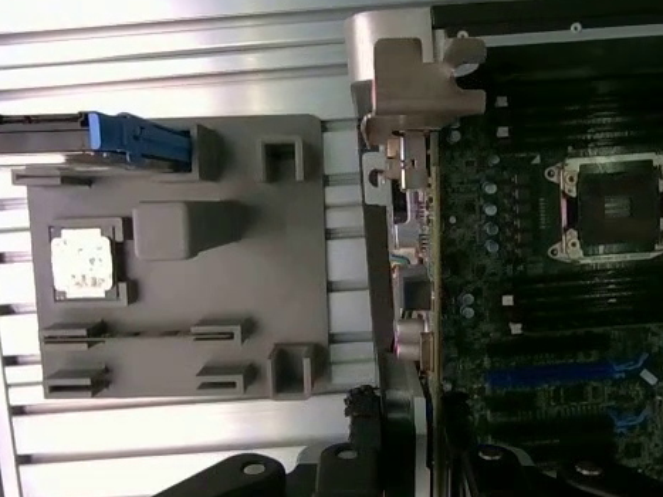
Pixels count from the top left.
Is pixel (16, 371) located more distant from the camera compared to pixel (577, 124)? Return a boolean. True
From this vantage point, how far off is pixel (149, 331)? Tell me briefly. 42.9 centimeters or so.
What's the distance to pixel (301, 162) from the camera position? Tell me briefly. 37.2 centimeters or so.
